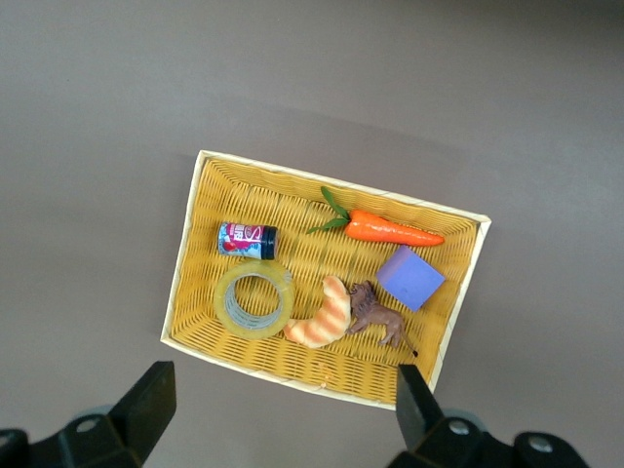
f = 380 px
Which is narrower in reality: the tape or the yellow basket located at x=235, y=189? Answer: The tape
The spot occupied by the yellow basket located at x=235, y=189 is where the tape located at x=252, y=327 needs to end up; what move in the camera's left/right, up/down and forward/back directions gets it there? Answer: 0.026 m left; 0.198 m up; 0.013 m forward
